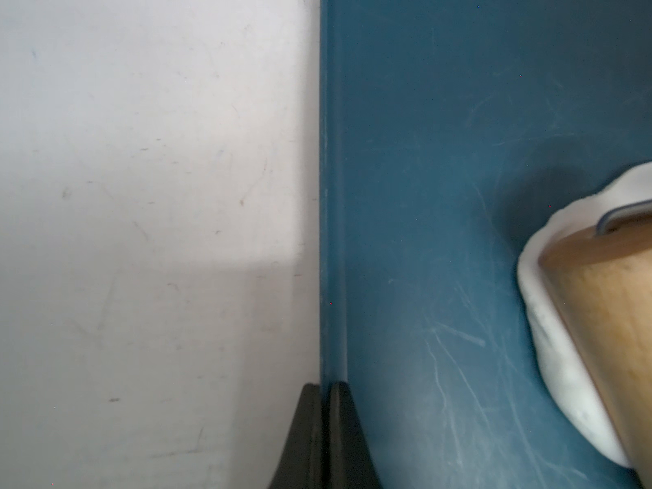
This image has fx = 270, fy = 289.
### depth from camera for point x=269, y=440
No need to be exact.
10 centimetres.

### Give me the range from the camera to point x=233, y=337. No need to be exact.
10 centimetres.

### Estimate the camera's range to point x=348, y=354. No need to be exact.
10 centimetres.

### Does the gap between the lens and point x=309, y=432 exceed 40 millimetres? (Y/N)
Y.

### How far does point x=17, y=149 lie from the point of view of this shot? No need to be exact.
10 centimetres.

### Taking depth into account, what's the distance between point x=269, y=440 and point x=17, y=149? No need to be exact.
14 centimetres.

